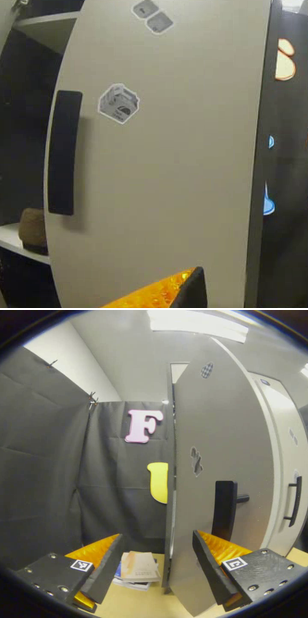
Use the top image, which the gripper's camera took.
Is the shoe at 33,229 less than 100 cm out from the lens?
Yes
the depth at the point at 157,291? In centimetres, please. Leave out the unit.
13.0
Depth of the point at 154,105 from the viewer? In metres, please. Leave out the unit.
0.369
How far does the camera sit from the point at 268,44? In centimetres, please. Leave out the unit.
35.4
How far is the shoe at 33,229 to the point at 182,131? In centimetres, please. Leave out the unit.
32.7
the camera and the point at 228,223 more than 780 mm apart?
No
